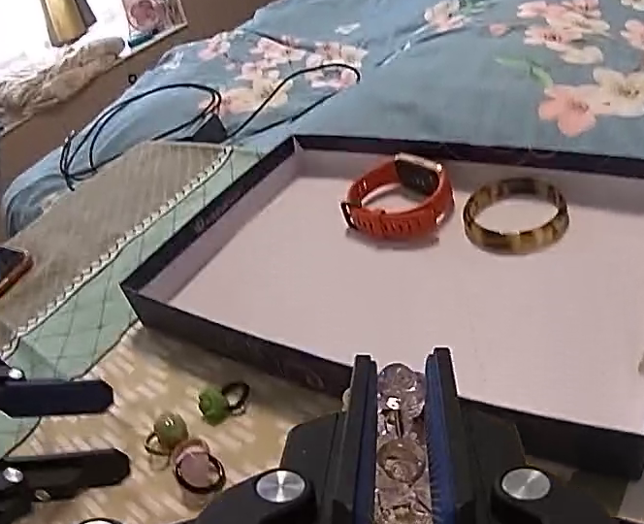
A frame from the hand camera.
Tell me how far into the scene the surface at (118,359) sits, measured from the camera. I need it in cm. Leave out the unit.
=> 34.8
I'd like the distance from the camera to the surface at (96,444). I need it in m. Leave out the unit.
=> 0.295
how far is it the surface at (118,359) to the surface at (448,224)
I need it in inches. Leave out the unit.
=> 8.6
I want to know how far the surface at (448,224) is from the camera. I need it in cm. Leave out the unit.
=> 35.7
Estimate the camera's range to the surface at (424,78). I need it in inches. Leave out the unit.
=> 26.0
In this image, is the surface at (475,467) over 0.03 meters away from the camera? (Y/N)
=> Y
